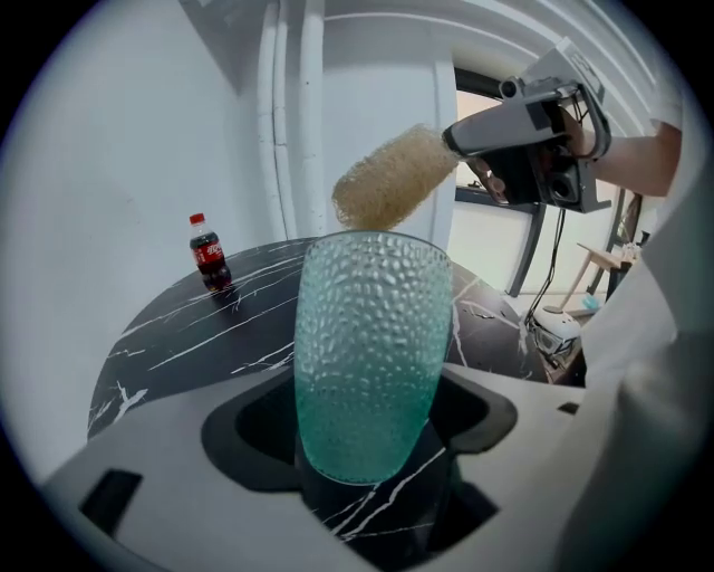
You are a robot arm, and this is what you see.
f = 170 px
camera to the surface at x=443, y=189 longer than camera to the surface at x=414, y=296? Yes.
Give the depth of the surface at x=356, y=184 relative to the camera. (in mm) 94 millimeters.
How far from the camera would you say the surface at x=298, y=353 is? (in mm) 83 millimeters.
